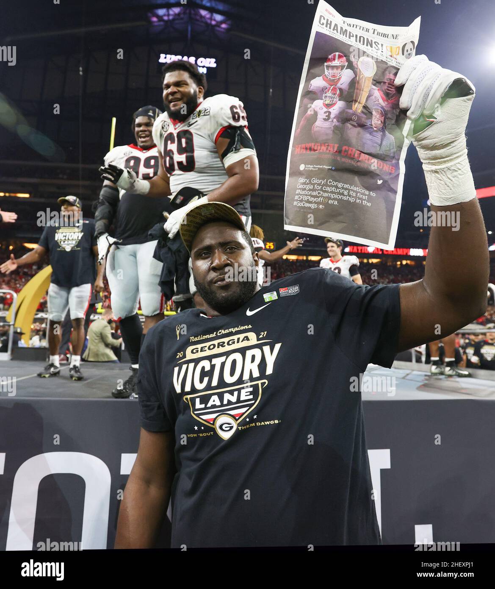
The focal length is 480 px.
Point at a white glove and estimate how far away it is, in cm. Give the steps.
Position in the image: (441, 129)
Endpoints: (421, 55), (456, 202)
Size in pixels = sqrt((456 - 421)^2 + (202 - 55)^2) = 151 px
Physical size ≈ 36.5 cm
Depth = focal length * physical size / size in pixels = 480 * 36.5 / 151 = 116.0 cm
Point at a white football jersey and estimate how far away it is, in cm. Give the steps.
Position in the image: (197, 143)
Endpoints: (170, 190), (226, 94)
Size in pixels = sqrt((226 - 170)^2 + (190 - 94)^2) = 111 px
Physical size ≈ 53.4 cm
Depth = focal length * physical size / size in pixels = 480 * 53.4 / 111 = 230.9 cm
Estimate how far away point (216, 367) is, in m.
1.421
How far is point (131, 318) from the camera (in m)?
2.671
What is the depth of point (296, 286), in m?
1.475
